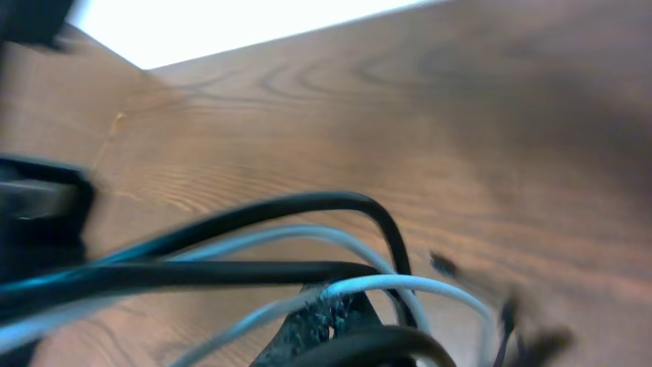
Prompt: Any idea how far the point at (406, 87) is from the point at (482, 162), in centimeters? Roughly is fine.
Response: Looks like 14 centimeters.

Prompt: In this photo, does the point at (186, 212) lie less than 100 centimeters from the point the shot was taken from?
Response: Yep

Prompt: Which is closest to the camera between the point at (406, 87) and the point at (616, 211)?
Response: The point at (616, 211) is closer to the camera.

